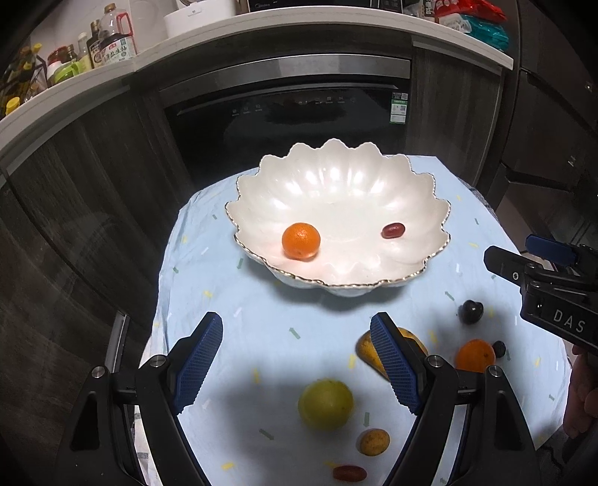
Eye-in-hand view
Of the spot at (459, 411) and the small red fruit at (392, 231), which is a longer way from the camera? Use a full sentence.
Of the spot at (459, 411) and the small red fruit at (392, 231), the one farther from the camera is the small red fruit at (392, 231).
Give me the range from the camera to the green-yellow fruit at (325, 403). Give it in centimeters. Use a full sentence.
The green-yellow fruit at (325, 403) sits 14.9cm from the camera.
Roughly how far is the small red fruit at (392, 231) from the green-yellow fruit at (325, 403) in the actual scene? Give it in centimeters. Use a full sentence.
The vector from the small red fruit at (392, 231) to the green-yellow fruit at (325, 403) has a length of 22.3cm.
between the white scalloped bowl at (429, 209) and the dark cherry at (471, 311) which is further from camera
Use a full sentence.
Measured from the camera, the farther of the white scalloped bowl at (429, 209) and the dark cherry at (471, 311) is the white scalloped bowl.
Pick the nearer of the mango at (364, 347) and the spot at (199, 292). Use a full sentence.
Of the two, the mango at (364, 347) and the spot at (199, 292), the one nearest the camera is the mango at (364, 347).
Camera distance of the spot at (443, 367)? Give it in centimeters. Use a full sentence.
Relative to the camera, the spot at (443, 367) sits at a depth of 6.5cm.
